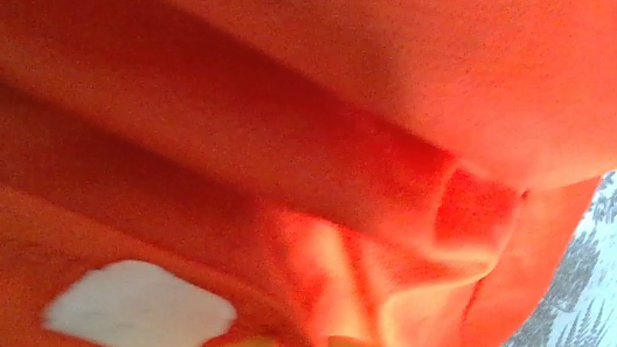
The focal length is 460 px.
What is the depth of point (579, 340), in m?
0.350
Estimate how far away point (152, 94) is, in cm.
8.4
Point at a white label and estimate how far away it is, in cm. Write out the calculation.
Location: (141, 307)
Edges: (69, 287), (222, 333)
Size in the image = √((222 - 69)² + (333 - 287)²) = 160 px
True size ≈ 3.6 cm
Distance from the camera = focal length × true size / size in the image = 460 × 3.6 / 160 = 10.3 cm
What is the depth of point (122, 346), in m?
0.098
